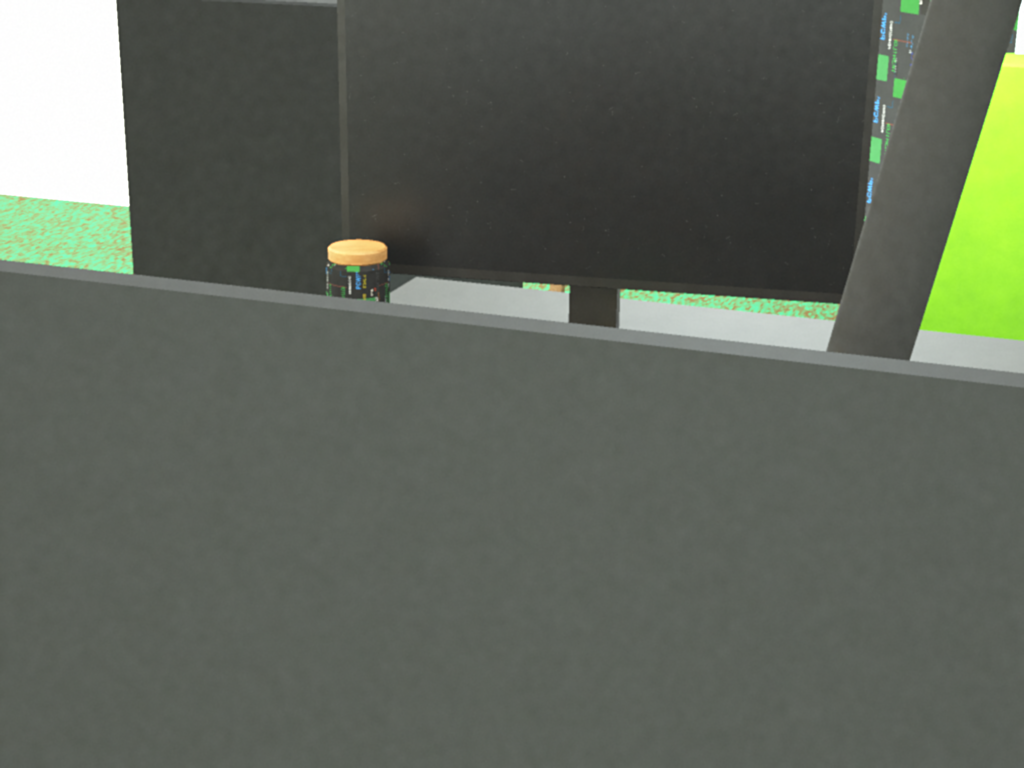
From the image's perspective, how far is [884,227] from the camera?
48.52 inches

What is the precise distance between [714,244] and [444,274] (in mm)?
311

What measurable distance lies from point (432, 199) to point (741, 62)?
14.82 inches

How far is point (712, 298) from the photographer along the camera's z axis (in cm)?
548.0

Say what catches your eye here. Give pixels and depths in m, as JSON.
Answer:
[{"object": "monitor", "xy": [611, 143], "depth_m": 1.760}]

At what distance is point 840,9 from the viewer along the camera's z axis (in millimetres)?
1665

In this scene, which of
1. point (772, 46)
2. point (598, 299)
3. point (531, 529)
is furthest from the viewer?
point (598, 299)

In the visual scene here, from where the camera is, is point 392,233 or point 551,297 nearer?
point 392,233

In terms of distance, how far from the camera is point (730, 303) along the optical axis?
5423 mm

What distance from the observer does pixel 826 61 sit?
1.685 m

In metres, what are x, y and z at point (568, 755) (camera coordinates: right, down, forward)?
(0.028, 0.186, 0.807)

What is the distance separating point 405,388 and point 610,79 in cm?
103.0

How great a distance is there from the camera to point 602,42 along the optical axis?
172.8 cm

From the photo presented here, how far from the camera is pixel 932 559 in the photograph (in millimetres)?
712

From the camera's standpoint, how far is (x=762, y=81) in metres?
1.705

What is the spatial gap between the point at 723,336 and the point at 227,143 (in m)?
0.864

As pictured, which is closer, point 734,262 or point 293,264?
point 734,262

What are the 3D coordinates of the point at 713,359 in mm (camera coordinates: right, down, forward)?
(90, -11, 718)
